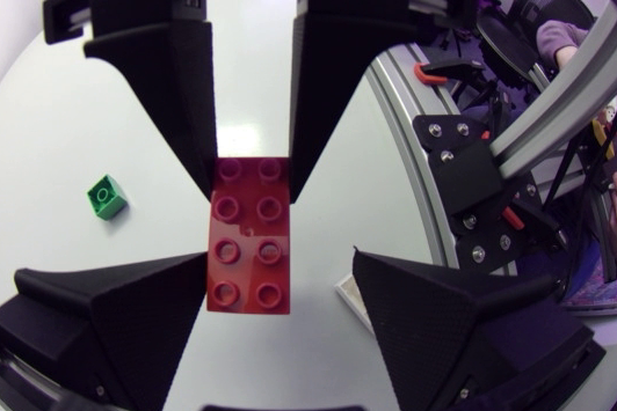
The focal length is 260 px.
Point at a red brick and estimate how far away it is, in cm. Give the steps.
Location: (251, 236)
Edges: (209, 236), (289, 236)
Span in the image = 289 - 209 = 80 px
Physical span ≈ 3.0 cm
Distance = focal length × physical span / span in the image = 260 × 3.0 / 80 = 9.8 cm
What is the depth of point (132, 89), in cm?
6.8
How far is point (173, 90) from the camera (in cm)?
7.0
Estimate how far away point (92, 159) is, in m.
0.250
